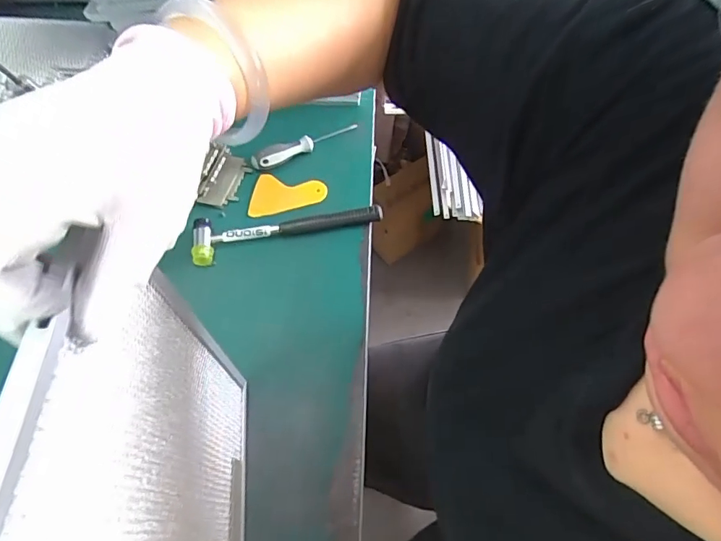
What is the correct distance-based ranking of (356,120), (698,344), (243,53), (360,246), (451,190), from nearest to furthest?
(698,344), (243,53), (360,246), (356,120), (451,190)

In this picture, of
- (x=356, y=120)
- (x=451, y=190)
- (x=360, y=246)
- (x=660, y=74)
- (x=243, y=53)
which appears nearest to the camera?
(x=660, y=74)

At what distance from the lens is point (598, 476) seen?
231 millimetres

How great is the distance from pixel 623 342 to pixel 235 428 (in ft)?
1.247

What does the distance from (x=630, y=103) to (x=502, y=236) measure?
0.392ft

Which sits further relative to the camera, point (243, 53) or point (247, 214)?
point (247, 214)

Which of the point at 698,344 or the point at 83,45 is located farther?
the point at 83,45

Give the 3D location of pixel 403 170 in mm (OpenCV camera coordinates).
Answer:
(117, -271, 1295)

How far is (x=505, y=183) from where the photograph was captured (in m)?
0.324

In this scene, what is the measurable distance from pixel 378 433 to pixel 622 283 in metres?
0.543

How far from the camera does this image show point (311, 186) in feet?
2.172

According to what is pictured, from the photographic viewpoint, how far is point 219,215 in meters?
0.656

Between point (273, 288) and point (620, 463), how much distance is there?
1.549 feet

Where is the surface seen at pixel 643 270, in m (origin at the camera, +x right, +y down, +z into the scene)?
(0.136, 0.000, 0.226)

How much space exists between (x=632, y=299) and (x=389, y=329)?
111.0 cm

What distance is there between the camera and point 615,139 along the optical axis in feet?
0.776

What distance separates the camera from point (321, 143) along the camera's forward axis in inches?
27.45

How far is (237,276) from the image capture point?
62.7 cm

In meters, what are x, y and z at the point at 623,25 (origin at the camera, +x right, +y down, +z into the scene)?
(0.131, -0.122, 0.233)

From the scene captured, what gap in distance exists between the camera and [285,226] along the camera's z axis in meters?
0.623

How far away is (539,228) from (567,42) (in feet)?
0.338

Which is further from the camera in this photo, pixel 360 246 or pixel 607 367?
pixel 360 246

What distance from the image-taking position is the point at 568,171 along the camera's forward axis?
263 millimetres
